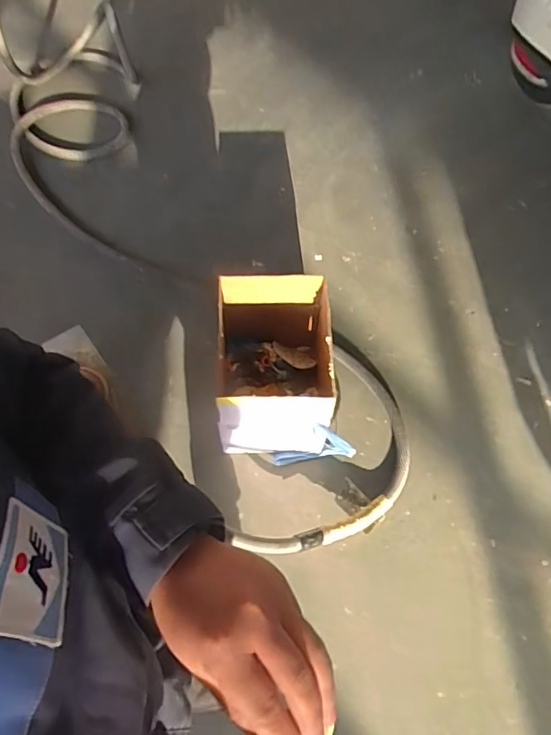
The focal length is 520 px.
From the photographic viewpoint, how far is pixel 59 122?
82.87 inches

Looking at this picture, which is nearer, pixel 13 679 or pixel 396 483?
pixel 13 679

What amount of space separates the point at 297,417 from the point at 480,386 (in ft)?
2.167

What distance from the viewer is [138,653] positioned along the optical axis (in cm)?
32.0

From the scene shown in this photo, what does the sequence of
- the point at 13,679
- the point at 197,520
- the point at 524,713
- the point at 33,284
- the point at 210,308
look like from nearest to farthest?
the point at 13,679 → the point at 197,520 → the point at 524,713 → the point at 210,308 → the point at 33,284

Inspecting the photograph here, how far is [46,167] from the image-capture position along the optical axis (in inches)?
75.21

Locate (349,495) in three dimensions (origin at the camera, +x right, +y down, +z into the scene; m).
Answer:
(0.196, 0.340, 1.380)

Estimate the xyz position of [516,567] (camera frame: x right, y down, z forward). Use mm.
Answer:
(611, 506, 1317)

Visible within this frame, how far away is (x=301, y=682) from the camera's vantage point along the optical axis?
0.959 feet

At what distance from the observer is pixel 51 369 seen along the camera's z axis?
15.71 inches

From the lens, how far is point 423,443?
1489 millimetres

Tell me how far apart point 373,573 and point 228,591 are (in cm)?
108.6

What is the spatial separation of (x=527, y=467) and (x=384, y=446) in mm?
402

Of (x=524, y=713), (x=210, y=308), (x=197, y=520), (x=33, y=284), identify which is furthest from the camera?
(x=33, y=284)

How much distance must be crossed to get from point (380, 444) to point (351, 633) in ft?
1.592

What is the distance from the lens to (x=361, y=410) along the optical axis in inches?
58.82

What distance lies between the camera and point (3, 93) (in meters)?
2.313

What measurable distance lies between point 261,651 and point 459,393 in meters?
1.387

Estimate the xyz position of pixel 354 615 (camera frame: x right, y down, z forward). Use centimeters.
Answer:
(19.0, 59.6, 124.9)

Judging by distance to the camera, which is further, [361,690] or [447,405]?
[447,405]

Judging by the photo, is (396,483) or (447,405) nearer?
(396,483)

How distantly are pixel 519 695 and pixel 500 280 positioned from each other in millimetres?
1268

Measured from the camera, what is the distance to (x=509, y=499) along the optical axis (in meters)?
1.414
